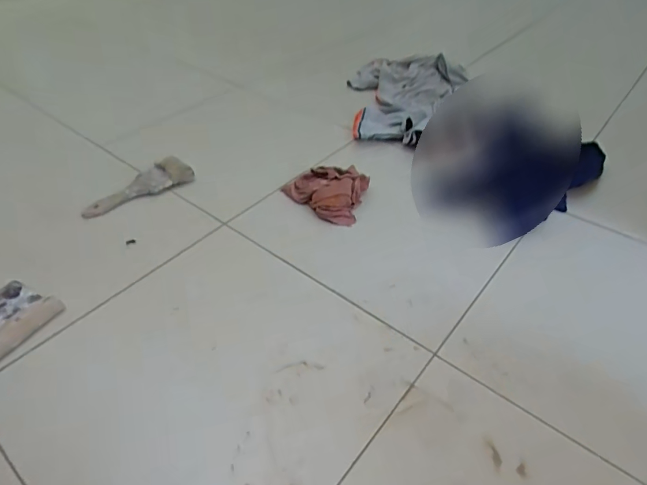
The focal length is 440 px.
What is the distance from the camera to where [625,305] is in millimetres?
610

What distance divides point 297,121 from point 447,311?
88.7cm

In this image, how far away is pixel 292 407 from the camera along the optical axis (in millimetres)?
504

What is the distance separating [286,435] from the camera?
1.572ft

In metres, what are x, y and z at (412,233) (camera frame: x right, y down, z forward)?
(0.144, -0.014, 0.706)

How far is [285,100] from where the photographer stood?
123.1 centimetres

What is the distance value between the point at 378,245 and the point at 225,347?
28.4 cm

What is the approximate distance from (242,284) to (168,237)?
173 millimetres

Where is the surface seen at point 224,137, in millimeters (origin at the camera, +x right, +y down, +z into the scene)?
(-309, -329, 1364)

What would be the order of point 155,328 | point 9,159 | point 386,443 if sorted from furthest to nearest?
point 9,159
point 155,328
point 386,443

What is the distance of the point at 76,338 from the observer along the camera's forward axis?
57.6 centimetres

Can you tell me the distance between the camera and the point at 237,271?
0.66m

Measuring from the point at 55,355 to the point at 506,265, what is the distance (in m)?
0.64

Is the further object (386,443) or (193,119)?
(193,119)

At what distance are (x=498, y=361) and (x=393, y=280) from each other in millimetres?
179

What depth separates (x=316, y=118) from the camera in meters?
1.32

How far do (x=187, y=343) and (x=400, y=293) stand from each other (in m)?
0.30

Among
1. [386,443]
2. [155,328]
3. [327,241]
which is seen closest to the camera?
[386,443]

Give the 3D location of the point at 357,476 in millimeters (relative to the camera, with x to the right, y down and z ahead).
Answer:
(35, 241, 450)

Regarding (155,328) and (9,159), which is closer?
(155,328)

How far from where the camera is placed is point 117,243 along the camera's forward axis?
71.6 centimetres

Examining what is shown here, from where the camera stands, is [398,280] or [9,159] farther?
[9,159]

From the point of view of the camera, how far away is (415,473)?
0.45 m
